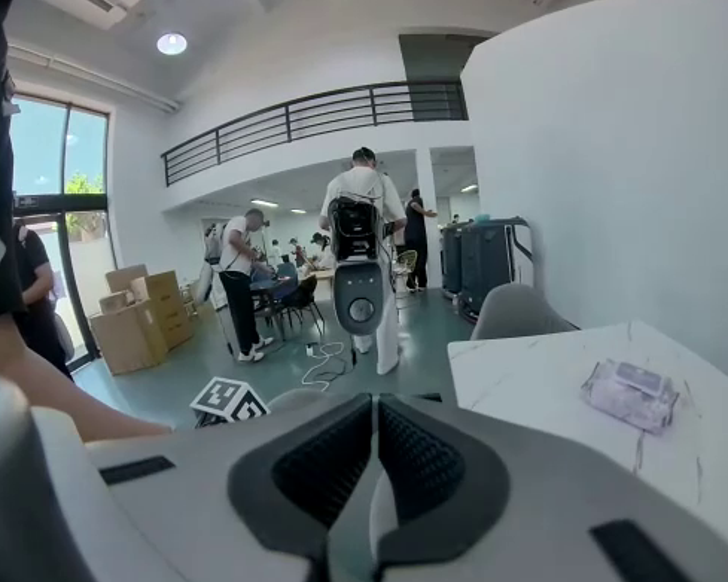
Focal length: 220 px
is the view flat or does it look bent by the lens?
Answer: it looks bent, with the strong curve of a wide fisheye lens.
For the surface at (212, 206) and the surface at (454, 368), which is farther from the camera?
Answer: The surface at (212, 206).
For the surface at (200, 352) and the table near (554, 371), which is farther from the camera?
Answer: The surface at (200, 352).
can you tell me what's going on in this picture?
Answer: a gripper is held up in a bright, high-ceilinged room where several people are standing around tables, with cardboard boxes by the glass door and a railed balcony above.
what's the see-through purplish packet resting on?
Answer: the white marbled table
